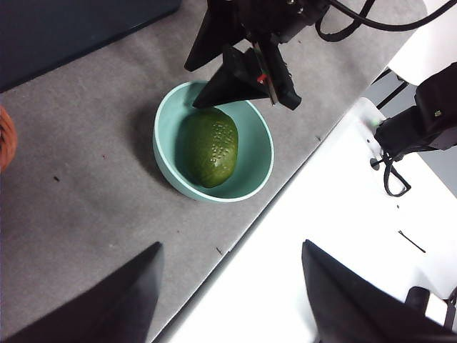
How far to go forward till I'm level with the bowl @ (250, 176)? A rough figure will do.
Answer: 20 cm
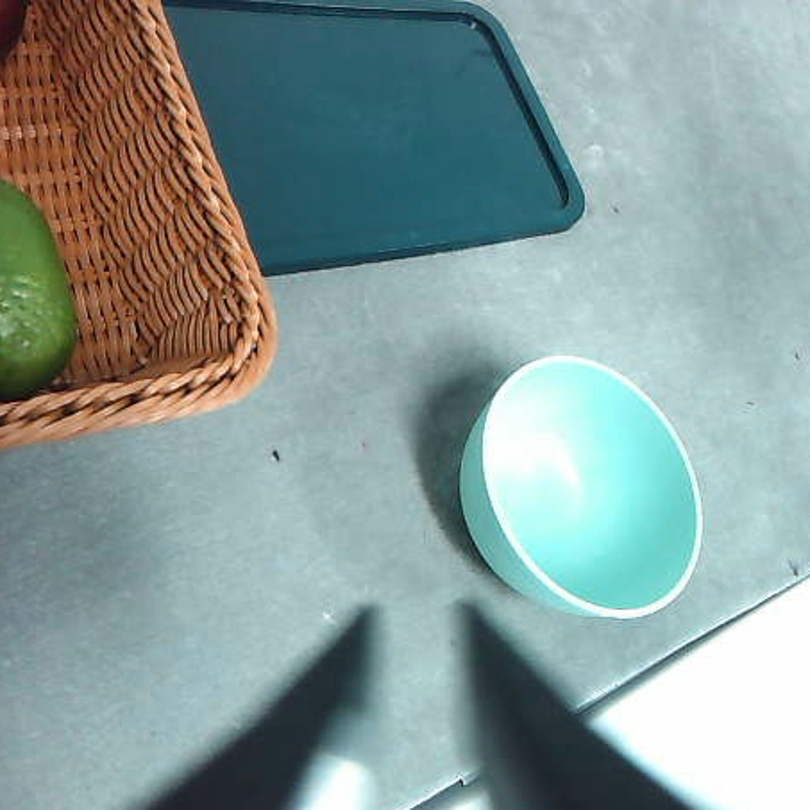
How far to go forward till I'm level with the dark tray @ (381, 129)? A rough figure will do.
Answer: 37 cm
